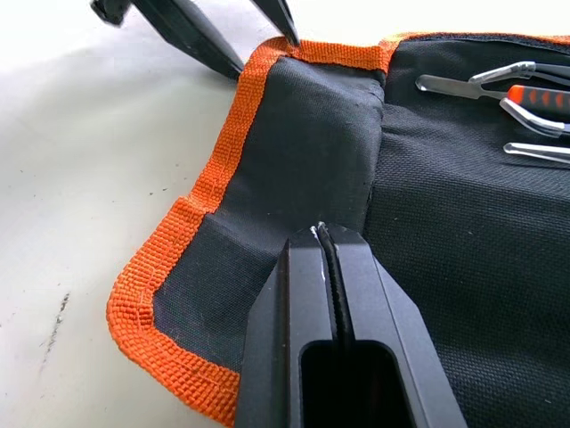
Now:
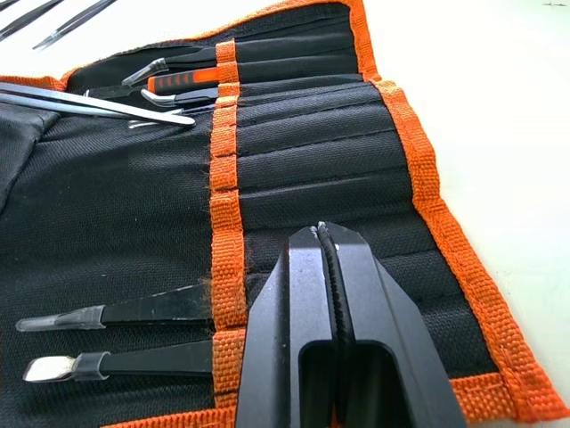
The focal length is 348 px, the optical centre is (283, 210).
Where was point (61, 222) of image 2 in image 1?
[447, 271]
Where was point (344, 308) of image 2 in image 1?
on the gripper
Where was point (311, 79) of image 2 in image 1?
out of view
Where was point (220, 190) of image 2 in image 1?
out of view
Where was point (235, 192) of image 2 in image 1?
out of view
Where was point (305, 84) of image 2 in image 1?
out of view
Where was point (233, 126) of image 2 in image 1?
out of view
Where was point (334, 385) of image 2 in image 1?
on the gripper
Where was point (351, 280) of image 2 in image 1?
on the gripper
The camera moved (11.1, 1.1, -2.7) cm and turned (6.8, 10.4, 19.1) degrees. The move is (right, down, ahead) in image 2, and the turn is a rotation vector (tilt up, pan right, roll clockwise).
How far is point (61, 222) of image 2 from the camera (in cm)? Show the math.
In image 1: (447, 271)
Lens distortion: small
Corrected for the turn = (447, 271) rotated by (-6.8, -10.4, -19.1) degrees = (395, 263)
Shift in x = 395 - 61 = 334 px
Pixels from centre = 395 - 283 = 112 px
Depth = (focal length * move right - pixels from centre * move ahead) / shift = (348 * 11.1 - 112 * (-2.7)) / 334 = (3862.8 - (-302.4)) / 334 = 4165.2 / 334 = 12.5 cm
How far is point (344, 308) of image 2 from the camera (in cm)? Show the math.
In image 1: it moves with the camera, so can't triangulate
Depth ~ 6.4 cm
